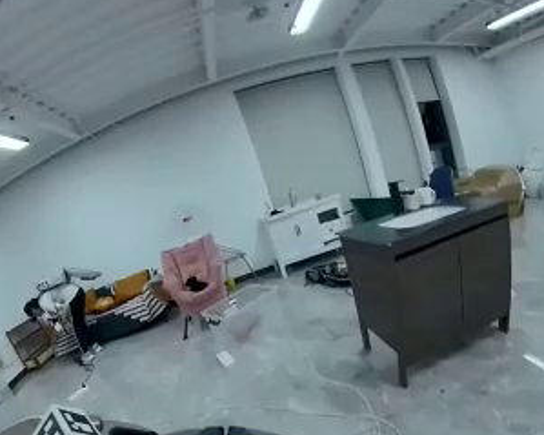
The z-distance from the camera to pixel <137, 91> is 3.33 m.
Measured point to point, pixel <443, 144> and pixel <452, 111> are 0.58 m apart.
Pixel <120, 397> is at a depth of 1.63 m.
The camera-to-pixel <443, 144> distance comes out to 4.69 m.
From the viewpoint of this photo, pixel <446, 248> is 1.14 m away.
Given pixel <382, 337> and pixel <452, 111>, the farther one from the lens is pixel <452, 111>.
